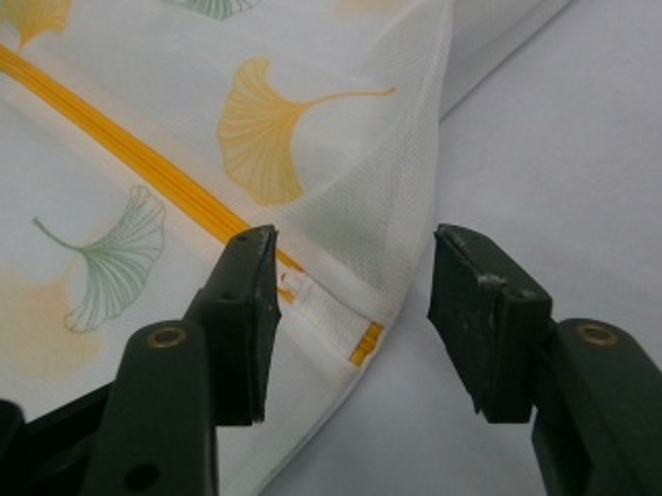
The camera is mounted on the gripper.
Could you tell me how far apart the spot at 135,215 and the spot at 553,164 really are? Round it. 14 cm
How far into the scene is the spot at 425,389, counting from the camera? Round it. 12 cm
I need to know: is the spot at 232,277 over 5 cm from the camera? yes
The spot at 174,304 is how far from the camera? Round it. 15 cm
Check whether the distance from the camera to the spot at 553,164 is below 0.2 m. yes
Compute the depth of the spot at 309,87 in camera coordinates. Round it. 16 cm
